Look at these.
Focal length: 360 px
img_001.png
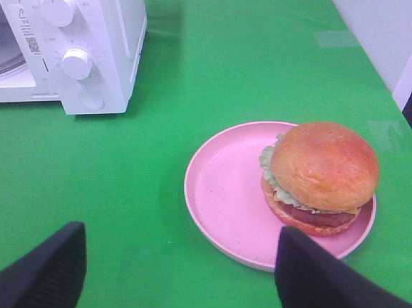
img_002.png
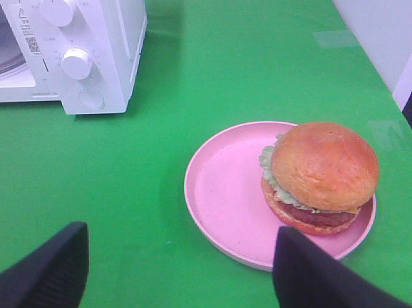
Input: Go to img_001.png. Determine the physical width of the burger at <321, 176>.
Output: 116 mm
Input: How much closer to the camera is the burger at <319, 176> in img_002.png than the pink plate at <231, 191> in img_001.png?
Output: 99 mm
